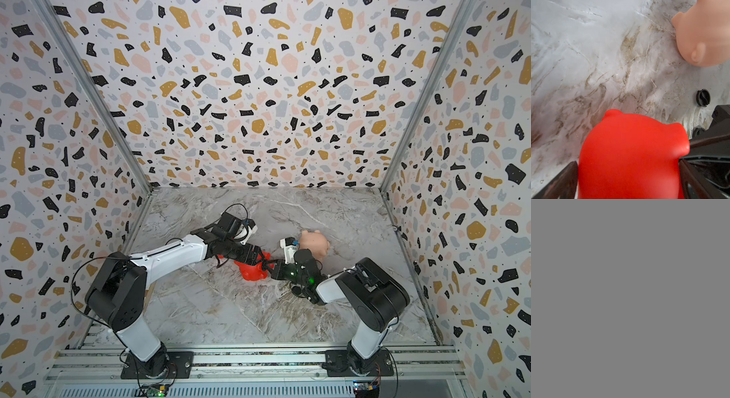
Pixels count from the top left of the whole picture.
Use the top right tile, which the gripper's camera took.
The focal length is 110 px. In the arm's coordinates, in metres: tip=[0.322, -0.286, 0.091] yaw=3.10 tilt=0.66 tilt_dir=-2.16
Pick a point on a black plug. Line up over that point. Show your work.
Black plug: pixel (703, 97)
Where the gripper would land: (629, 166)
Error right in the image ~ 0.194 m
Error up in the image ~ 0.072 m
Image right, in the arm's axes = (cos(yaw), sin(yaw)) = (cos(3.10), sin(3.10)) = (-0.999, 0.042)
Image up, in the arm's axes = (-sin(yaw), cos(yaw)) = (-0.042, -0.999)
Move = error right * image right + error up * image up = 0.194 * (-0.999, 0.042) + 0.072 * (-0.042, -0.999) = (-0.197, -0.064) m
New position = tip + move = (0.322, -0.286) + (-0.197, -0.064) = (0.125, -0.350) m
Distance to move = sqrt((-0.197)**2 + (-0.064)**2) = 0.207 m
Lined up to begin with (within 0.02 m)? 0.207 >= 0.02, so no
